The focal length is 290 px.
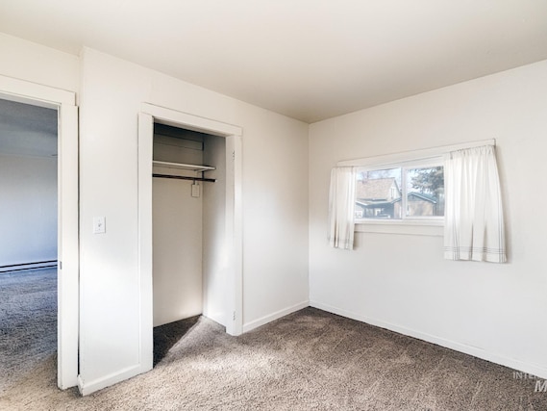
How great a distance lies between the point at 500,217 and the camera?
2.25 m

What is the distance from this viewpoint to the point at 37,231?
6725 mm

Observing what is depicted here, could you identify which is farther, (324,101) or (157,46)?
(324,101)

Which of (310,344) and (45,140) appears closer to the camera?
(310,344)

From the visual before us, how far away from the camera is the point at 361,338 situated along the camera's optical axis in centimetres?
283

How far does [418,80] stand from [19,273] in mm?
7828

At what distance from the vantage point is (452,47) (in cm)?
199

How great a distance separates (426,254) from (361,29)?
2.07m

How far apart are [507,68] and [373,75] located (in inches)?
41.5

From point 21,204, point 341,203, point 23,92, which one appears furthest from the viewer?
point 21,204

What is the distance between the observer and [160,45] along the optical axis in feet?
6.77

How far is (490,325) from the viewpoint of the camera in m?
2.36

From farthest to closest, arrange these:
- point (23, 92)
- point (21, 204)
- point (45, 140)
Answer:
point (21, 204) > point (45, 140) > point (23, 92)

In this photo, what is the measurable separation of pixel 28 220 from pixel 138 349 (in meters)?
6.26

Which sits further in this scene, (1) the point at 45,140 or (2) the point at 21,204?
(2) the point at 21,204

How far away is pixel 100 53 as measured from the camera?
216cm

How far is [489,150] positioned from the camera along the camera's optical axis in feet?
7.55

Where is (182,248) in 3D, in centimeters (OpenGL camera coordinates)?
(-107, -51, -343)

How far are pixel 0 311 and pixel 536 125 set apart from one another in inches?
238

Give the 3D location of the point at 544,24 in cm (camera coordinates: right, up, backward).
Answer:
(168, 112, -172)

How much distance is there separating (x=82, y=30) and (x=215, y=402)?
2570mm

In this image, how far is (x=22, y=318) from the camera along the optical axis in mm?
3529

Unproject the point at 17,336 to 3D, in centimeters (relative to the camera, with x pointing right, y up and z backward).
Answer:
(-257, -131, -300)
